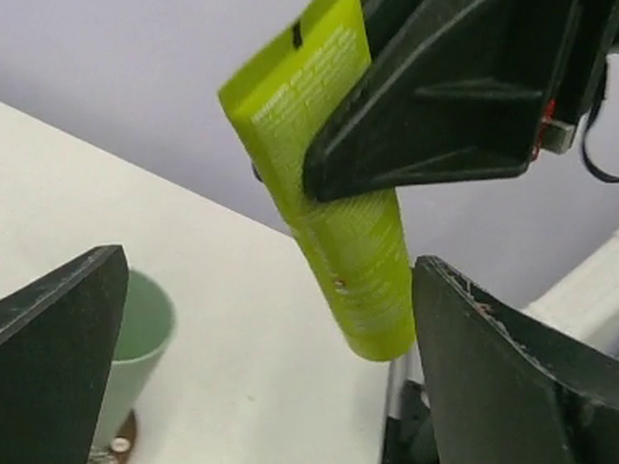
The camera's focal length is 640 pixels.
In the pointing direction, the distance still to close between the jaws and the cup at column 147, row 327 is 4.8 inches.
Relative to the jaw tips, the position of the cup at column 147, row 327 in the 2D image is lower.
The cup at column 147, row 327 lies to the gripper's left.
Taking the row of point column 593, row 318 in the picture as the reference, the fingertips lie above it.
